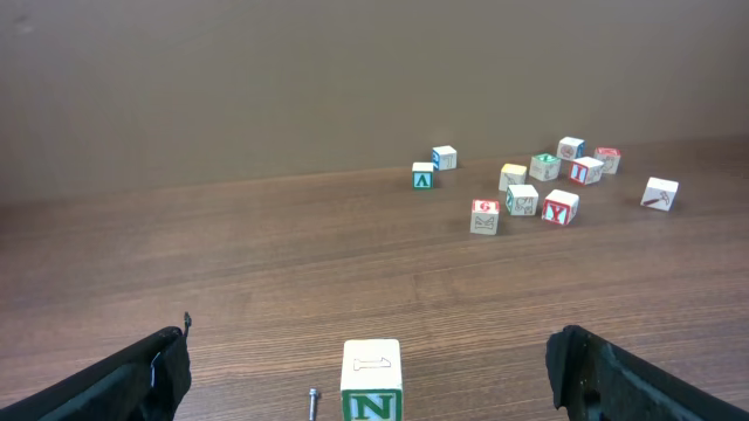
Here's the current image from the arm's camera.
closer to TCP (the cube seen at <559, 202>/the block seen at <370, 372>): block
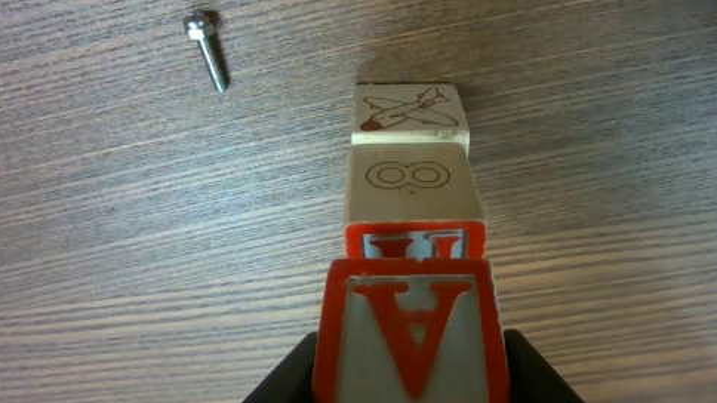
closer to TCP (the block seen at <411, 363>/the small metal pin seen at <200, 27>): block
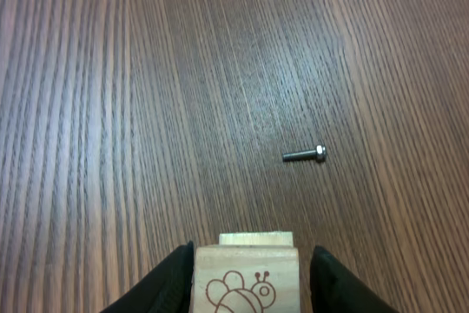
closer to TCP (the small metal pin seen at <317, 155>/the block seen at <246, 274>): block
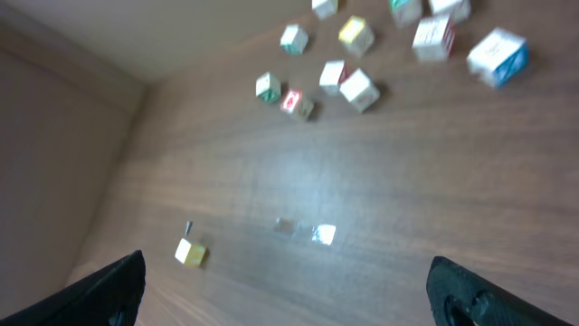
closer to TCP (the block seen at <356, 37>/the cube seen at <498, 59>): cube
